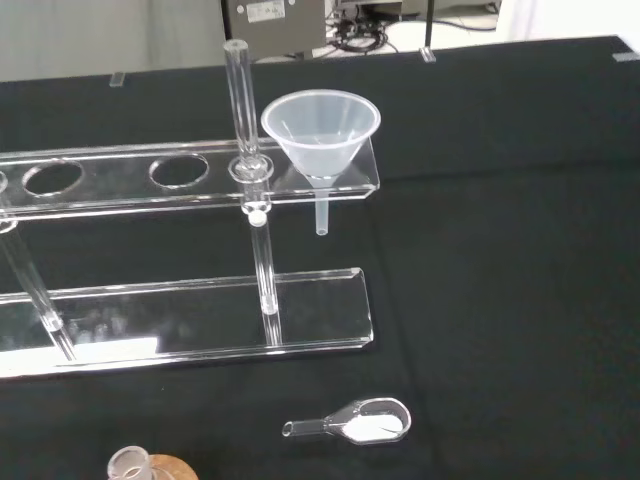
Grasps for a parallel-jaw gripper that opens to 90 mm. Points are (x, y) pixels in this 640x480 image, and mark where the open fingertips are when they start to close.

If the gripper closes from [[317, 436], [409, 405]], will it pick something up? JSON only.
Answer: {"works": true}

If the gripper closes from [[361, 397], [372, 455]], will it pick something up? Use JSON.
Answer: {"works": true}

